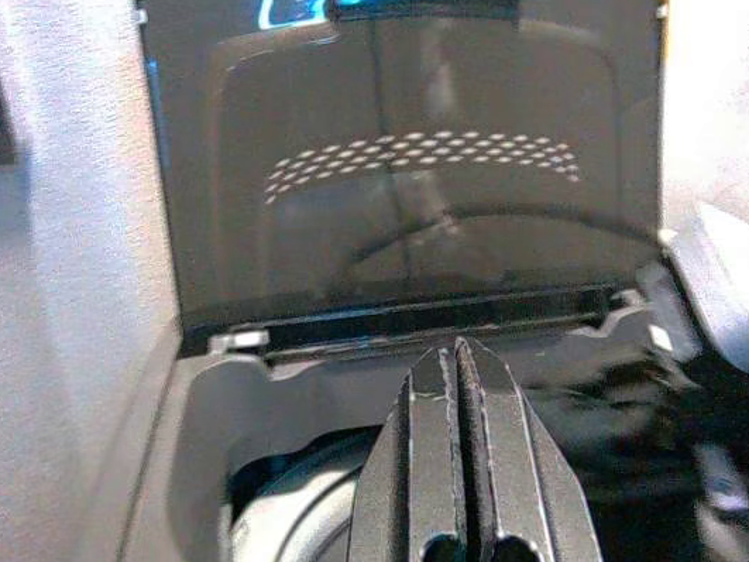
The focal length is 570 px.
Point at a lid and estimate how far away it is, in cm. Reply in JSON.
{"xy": [392, 130], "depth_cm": 46.5}
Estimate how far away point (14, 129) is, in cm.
51.2
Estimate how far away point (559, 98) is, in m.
0.489
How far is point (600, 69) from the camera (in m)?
0.491
